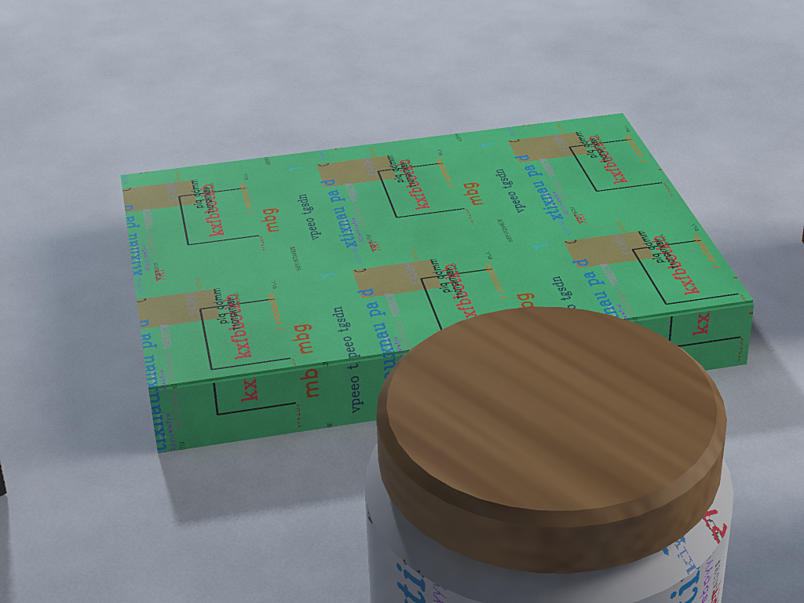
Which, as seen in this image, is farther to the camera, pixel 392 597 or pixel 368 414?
pixel 368 414

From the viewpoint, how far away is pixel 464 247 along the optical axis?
0.523 meters

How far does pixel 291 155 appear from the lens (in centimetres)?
57.6

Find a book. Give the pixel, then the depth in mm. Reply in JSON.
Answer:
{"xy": [399, 262], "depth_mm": 517}

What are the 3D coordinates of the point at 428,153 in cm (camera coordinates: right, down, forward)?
(0.9, -5.3, 57.5)

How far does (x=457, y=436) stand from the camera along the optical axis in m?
0.295

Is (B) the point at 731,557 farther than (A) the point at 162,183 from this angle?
No

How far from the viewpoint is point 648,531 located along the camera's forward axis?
28.3 cm

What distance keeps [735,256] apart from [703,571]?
0.278m

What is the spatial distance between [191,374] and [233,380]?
1.2 centimetres

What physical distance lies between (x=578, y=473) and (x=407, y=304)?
8.49 inches

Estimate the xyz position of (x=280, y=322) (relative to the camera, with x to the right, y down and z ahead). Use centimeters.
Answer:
(-3.7, 0.6, 49.1)

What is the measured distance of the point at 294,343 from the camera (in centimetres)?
48.2

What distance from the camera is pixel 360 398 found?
0.483m

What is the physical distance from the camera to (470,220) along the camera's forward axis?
0.537 metres

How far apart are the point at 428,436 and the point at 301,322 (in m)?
0.200

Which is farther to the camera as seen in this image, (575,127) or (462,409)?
(575,127)

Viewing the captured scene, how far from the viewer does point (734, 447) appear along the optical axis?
474 mm
